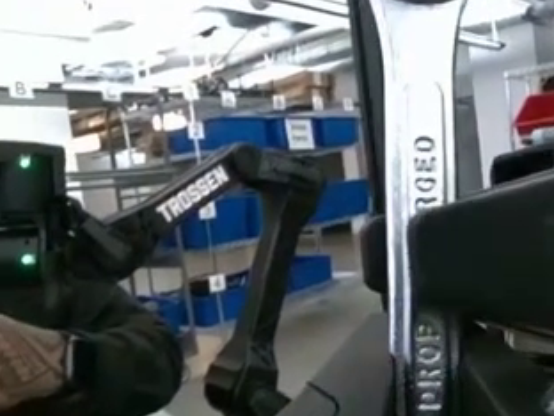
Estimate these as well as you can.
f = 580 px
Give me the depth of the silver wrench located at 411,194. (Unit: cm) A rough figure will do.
9 cm.
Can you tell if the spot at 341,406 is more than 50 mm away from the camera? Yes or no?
Yes.
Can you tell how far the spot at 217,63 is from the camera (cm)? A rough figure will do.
512 cm.
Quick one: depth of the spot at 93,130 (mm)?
4823 mm.
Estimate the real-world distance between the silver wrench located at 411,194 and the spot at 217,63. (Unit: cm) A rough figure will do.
521 cm.
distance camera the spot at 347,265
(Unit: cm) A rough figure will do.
539 cm.
